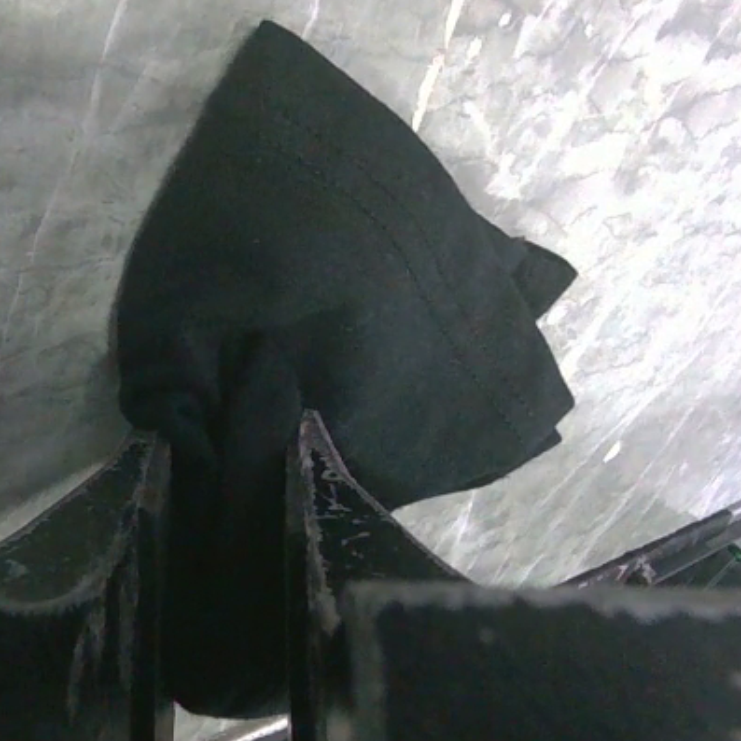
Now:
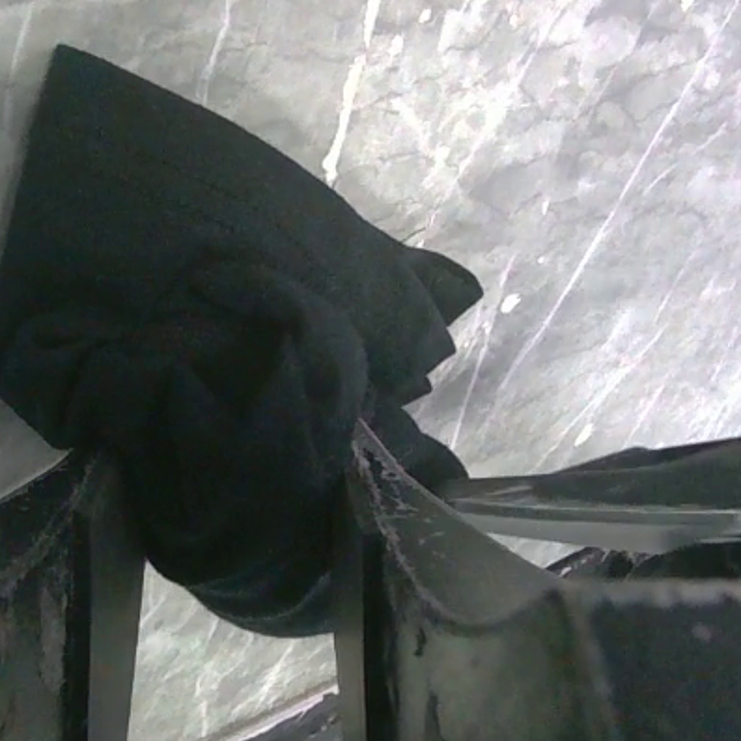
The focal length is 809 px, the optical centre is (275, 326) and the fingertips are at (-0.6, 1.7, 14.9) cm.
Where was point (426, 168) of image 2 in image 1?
[490, 174]
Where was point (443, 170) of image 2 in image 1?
[506, 177]
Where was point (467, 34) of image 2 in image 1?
[543, 41]
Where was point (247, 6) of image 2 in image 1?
out of view
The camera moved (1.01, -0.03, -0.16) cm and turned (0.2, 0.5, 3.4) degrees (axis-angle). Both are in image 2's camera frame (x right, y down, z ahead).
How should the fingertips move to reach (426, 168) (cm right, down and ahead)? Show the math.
Same point in image 1: (490, 174)
Lens distortion: small
Corrected for the turn = (490, 174) rotated by (-0.2, -0.5, -3.4) degrees = (473, 165)
Disparity in x = 473 - 426 = 47 px
Pixels from centre = 473 - 275 = 198 px
Depth = (focal length · move right - pixels from centre · move ahead) / disparity = (809 · 1.01 - 198 · (-0.16)) / 47 = (817.09 - (-31.68)) / 47 = 848.77 / 47 = 18.1 cm
Right of the camera = (x - centre x) · depth / focal length = (426 - 275) · 18.1 / 809 = 3.4 cm
Down from the camera = (y - centre y) · depth / focal length = (168 - 326) · 18.1 / 809 = -3.5 cm
From the fingertips = (right, down, depth) - fingertips = (3.4, -3.5, 18.1) - (-0.6, 1.7, 14.9) = (4.0, -5.2, 3.2) cm
Would the fingertips close on that exact spot? no
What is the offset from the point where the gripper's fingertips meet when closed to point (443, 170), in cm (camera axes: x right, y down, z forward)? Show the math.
Same point in image 1: (506, 177)
Lens distortion: small
Corrected for the turn = (506, 177) rotated by (-0.2, -0.5, -3.4) degrees = (489, 167)
Disparity in x = 489 - 443 = 46 px
Pixels from centre = 489 - 275 = 214 px
Depth = (focal length · move right - pixels from centre · move ahead) / disparity = (809 · 1.01 - 214 · (-0.16)) / 46 = (817.09 - (-34.24)) / 46 = 851.33 / 46 = 18.5 cm
Right of the camera = (x - centre x) · depth / focal length = (443 - 275) · 18.5 / 809 = 3.8 cm
Down from the camera = (y - centre y) · depth / focal length = (170 - 326) · 18.5 / 809 = -3.6 cm
From the fingertips = (right, down, depth) - fingertips = (3.8, -3.6, 18.5) - (-0.6, 1.7, 14.9) = (4.4, -5.3, 3.6) cm
Would the fingertips close on that exact spot? no
